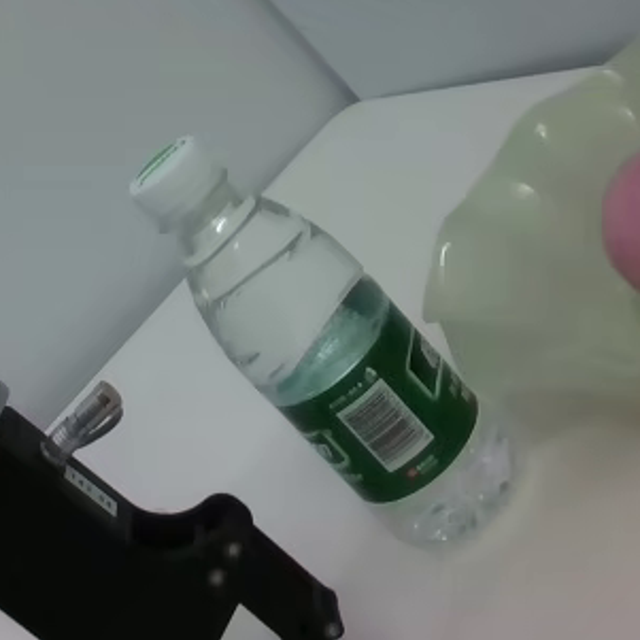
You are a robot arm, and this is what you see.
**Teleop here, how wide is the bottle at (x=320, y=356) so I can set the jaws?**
5.8 cm

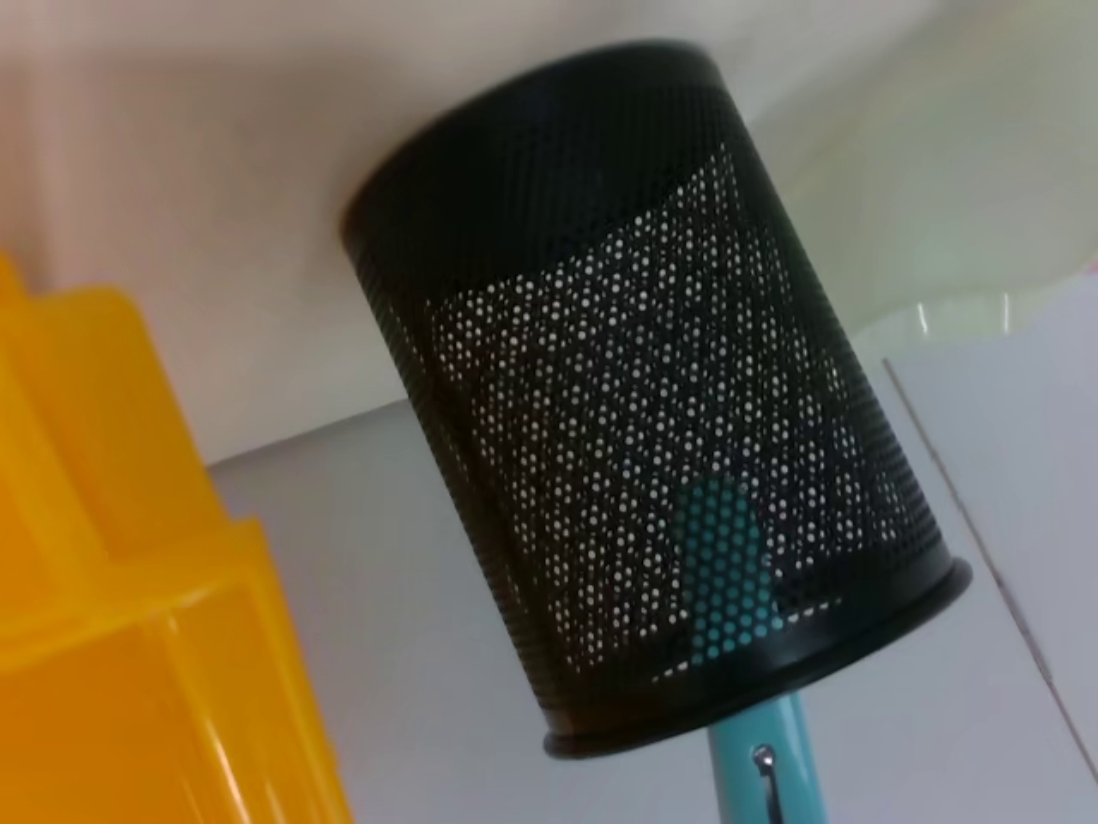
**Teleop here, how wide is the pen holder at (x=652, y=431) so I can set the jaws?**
7.5 cm

